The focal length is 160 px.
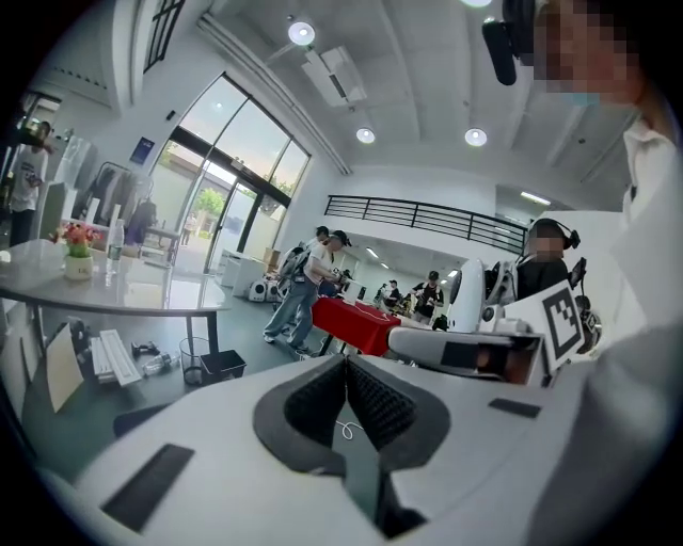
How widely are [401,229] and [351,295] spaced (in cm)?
320.4

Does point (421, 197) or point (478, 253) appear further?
point (421, 197)

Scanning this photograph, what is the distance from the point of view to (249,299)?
9.344 ft

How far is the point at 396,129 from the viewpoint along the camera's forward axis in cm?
370.2

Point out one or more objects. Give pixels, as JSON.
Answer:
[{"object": "table", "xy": [139, 293]}]

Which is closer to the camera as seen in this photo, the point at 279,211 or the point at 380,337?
the point at 380,337

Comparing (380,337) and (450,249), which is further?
(450,249)

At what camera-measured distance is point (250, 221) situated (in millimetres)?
3763

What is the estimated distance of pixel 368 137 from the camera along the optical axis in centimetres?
368.7

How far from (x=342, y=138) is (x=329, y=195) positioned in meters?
2.097

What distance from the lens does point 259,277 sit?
122.50 inches

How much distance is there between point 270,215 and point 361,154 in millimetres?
3986

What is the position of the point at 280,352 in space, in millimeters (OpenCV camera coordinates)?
(-728, 879, 1645)

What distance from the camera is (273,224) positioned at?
441.1 cm

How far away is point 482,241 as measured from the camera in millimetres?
3403

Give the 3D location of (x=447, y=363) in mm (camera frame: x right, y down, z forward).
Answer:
(81, 70, 105)

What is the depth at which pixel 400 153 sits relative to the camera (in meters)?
4.546

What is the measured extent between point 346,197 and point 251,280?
13.525 ft
